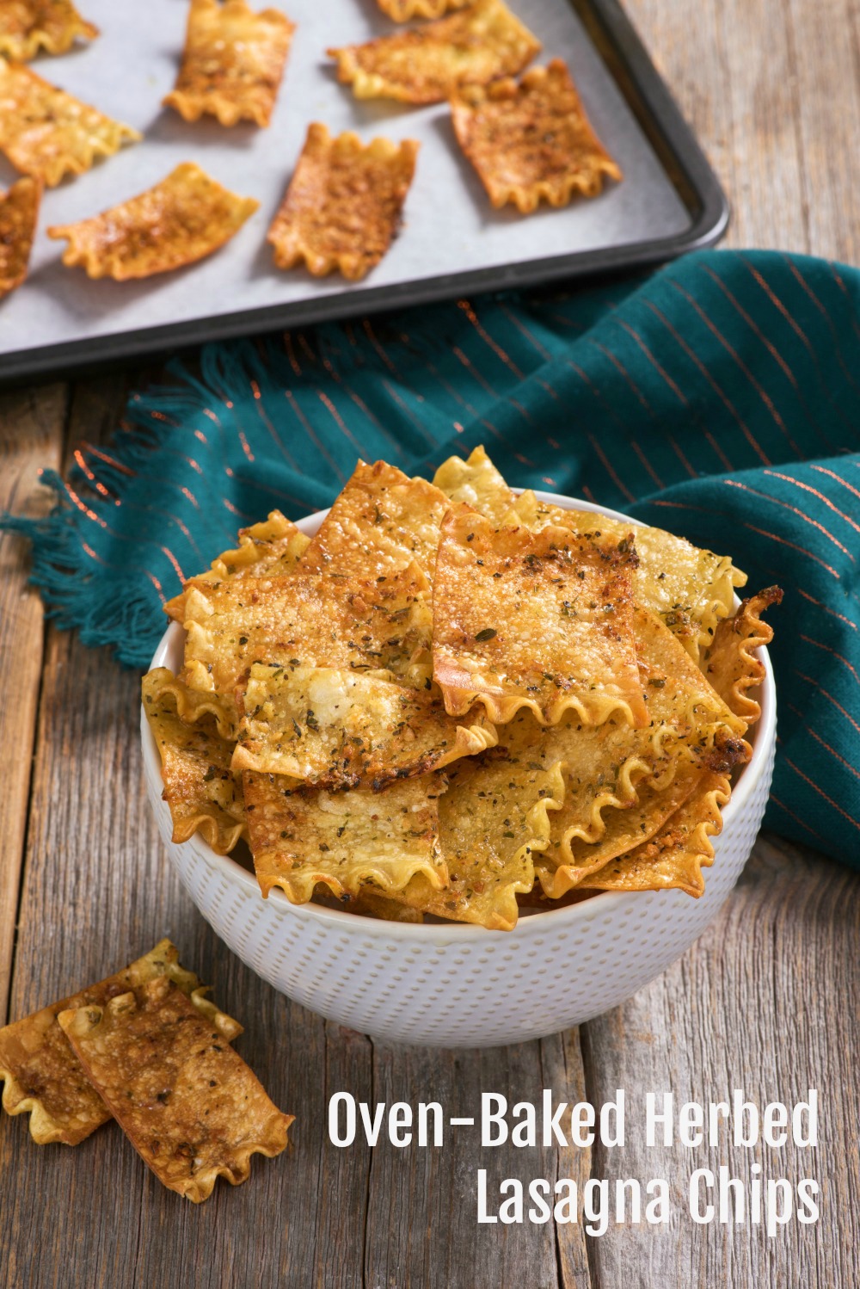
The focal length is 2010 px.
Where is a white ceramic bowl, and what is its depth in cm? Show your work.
Location: (465, 957)
Opposite edges: (223, 936), (717, 910)
Size in pixels = √((717 - 223)² + (936 - 910)²) = 495 px
True size ≈ 12.3 cm
Distance from the camera = focal length · true size / size in pixels = 2010 · 12.3 / 495 = 49.9 cm
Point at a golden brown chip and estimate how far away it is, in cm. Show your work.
Location: (347, 727)
Opposite edges: (242, 719), (497, 740)
Size in pixels = √((497 - 242)² + (740 - 719)²) = 256 px
True size ≈ 6.1 cm
Distance from the camera = focal length · true size / size in pixels = 2010 · 6.1 / 256 = 47.9 cm
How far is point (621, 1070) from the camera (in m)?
0.557
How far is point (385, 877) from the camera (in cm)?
46.1
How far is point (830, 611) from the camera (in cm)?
60.0
